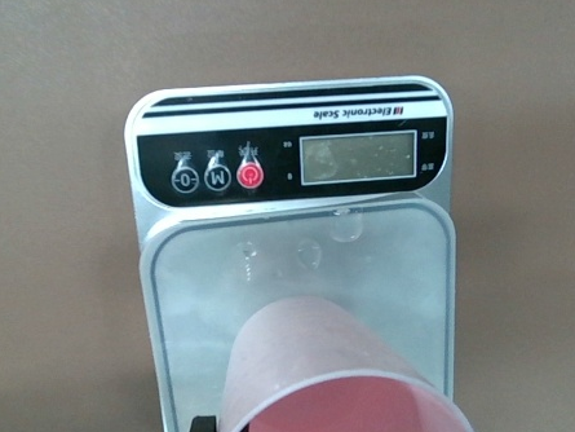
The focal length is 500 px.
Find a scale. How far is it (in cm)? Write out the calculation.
Location: (277, 192)
Opposite edges: (141, 280), (454, 245)
Size in the image = sqrt((454 - 141)^2 + (280 - 245)^2) = 315 px
Physical size ≈ 14.2 cm
Depth = focal length * physical size / size in the image = 500 * 14.2 / 315 = 22.5 cm
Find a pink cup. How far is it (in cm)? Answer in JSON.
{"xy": [340, 414], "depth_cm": 20.6}
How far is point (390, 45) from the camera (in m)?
0.235
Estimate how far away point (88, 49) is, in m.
0.222
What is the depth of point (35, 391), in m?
0.266
